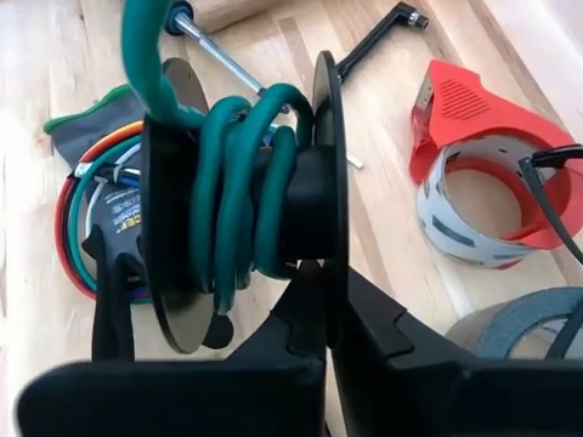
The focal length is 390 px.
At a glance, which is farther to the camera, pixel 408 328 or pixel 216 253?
pixel 216 253

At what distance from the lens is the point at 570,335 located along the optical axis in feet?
0.59

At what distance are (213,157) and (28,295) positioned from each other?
10.61 inches

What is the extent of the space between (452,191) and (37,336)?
1.041ft

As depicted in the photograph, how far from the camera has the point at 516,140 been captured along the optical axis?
24.5 cm

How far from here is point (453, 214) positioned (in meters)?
0.23

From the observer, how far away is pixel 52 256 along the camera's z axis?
0.977 ft

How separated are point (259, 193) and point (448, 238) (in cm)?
18.5

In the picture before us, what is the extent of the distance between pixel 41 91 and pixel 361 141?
294 millimetres

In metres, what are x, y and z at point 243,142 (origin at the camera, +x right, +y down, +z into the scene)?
(-0.012, -0.019, 0.099)

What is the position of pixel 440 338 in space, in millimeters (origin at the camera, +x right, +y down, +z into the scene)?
(25, 20, 66)

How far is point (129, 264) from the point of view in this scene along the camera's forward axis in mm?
255

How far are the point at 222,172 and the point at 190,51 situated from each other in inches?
11.90

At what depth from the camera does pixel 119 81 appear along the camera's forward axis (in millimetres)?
352

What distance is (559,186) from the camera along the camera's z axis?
0.23 meters

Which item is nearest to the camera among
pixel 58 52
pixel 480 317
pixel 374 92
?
pixel 480 317

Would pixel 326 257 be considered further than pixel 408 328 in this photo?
Yes

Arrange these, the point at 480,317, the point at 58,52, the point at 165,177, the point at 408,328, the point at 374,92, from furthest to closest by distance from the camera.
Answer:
the point at 58,52
the point at 374,92
the point at 480,317
the point at 165,177
the point at 408,328

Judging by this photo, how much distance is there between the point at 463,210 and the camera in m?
0.28

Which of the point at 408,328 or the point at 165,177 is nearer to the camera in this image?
the point at 408,328

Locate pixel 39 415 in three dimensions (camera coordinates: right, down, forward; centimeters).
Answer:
(-2.3, 1.8, 3.5)

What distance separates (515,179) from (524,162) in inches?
2.11

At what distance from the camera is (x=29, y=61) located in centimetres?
37.0
